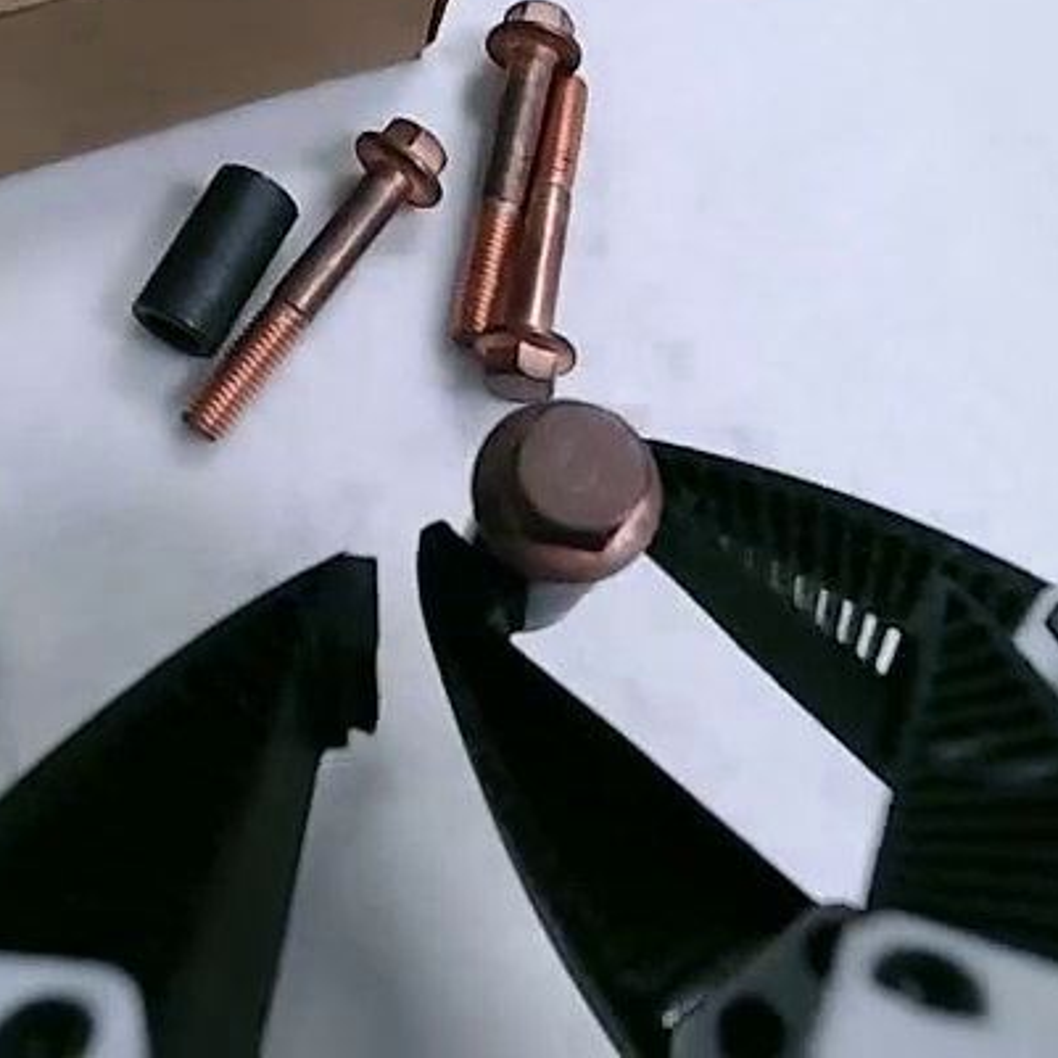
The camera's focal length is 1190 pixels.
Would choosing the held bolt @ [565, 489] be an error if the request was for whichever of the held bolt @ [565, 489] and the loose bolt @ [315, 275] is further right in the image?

No

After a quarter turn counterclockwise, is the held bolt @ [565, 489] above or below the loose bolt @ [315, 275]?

Above

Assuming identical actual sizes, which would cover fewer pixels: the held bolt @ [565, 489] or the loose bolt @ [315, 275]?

The loose bolt

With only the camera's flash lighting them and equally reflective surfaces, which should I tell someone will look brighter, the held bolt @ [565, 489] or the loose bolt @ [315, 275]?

The held bolt

